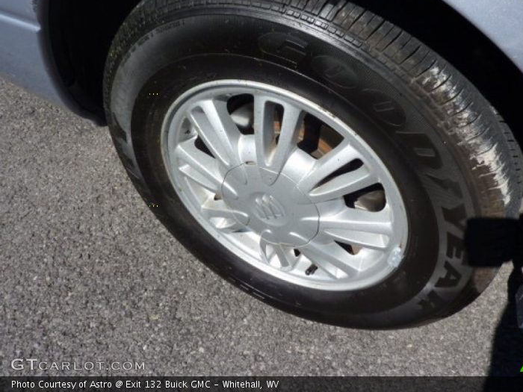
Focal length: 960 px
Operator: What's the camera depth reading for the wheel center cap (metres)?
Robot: 1.47
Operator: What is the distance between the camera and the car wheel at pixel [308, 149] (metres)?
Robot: 1.49
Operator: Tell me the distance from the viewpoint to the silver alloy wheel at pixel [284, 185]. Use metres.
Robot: 1.43
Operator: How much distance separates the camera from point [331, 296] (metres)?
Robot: 1.52
